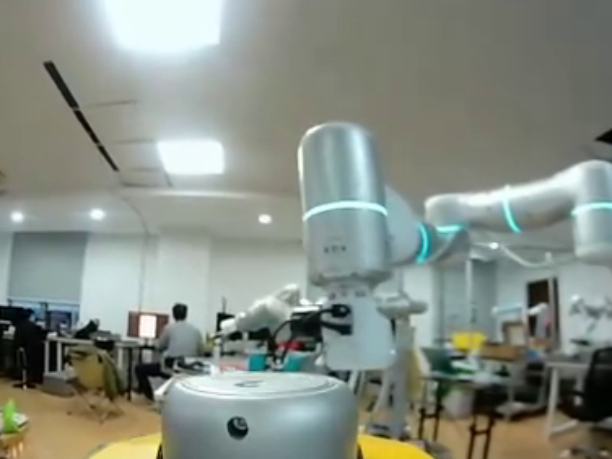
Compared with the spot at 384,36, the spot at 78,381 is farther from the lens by 1.10 m.
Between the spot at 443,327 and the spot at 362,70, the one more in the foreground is the spot at 362,70.
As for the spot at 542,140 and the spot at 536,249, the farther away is the spot at 536,249.
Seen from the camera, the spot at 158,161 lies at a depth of 3.23 m.
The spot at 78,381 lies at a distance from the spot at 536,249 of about 6.30 m.
